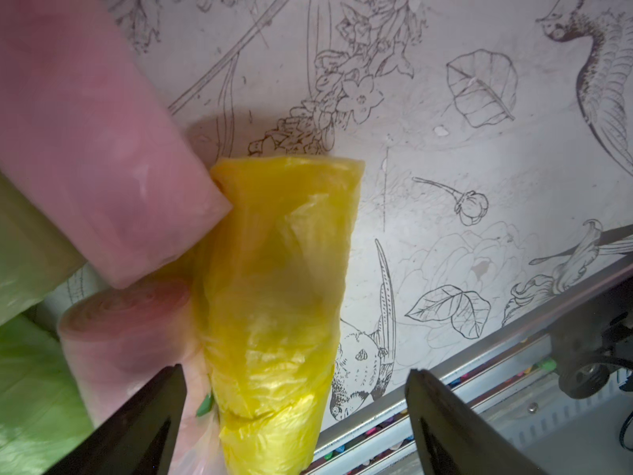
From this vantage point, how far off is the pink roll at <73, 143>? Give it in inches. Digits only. 2.7
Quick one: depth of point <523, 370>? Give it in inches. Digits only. 8.9
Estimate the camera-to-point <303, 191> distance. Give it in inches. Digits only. 3.6
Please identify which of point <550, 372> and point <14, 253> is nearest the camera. point <14, 253>
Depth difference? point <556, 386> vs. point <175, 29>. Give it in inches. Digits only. 5.3
